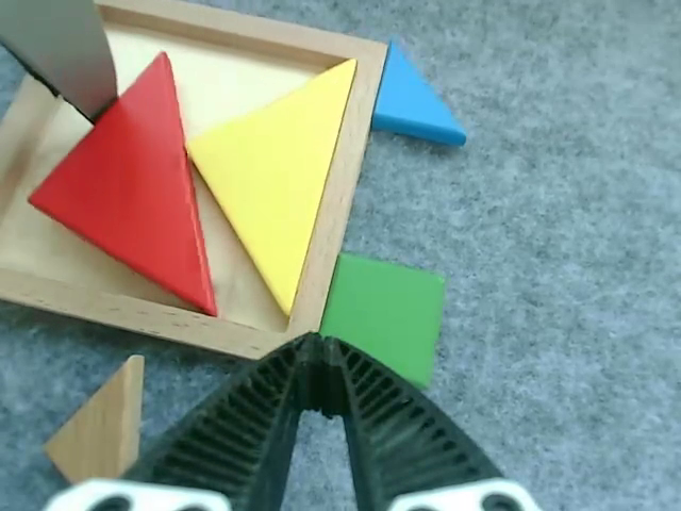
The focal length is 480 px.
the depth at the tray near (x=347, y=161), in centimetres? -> Approximately 16.5 cm.
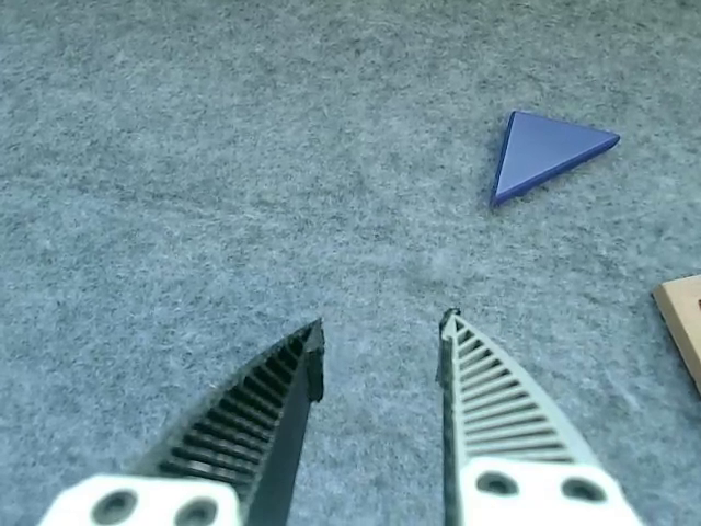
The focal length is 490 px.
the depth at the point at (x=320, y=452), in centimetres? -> Approximately 17.7 cm.
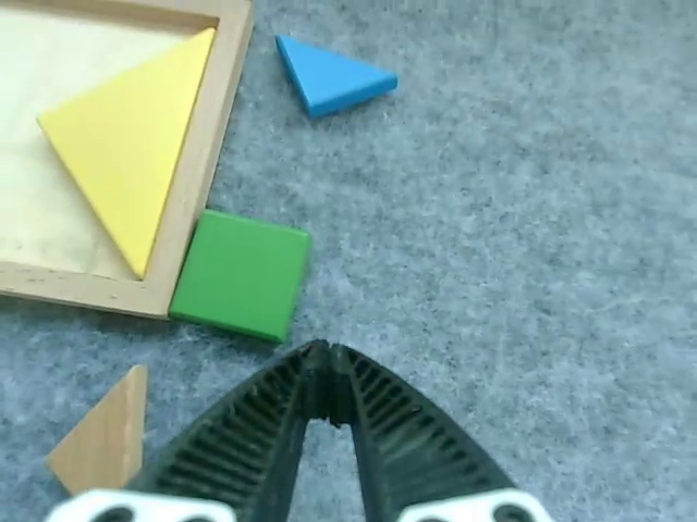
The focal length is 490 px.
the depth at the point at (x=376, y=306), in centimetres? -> Approximately 15.9 cm.
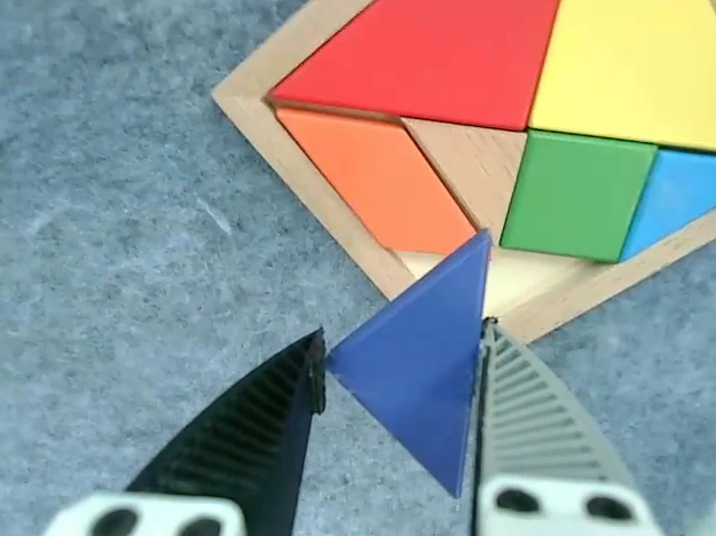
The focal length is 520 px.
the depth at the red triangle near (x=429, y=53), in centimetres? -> Approximately 13.2 cm.
